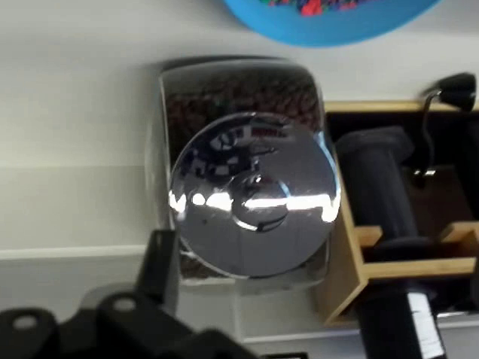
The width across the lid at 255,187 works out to 127mm.
